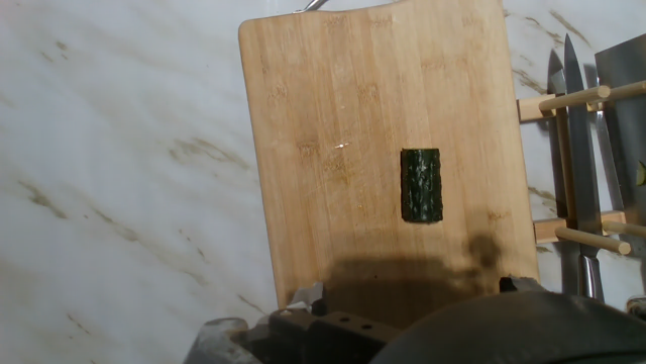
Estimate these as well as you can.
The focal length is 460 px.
In a per-half count of items, which half's total, right or left, does the cucumber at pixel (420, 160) not add to?
Left.
Suppose two copies of the cucumber slid sideways at the same speed in opposite directions. Which way, right or left, is the one that exits the photo first going?
Right.
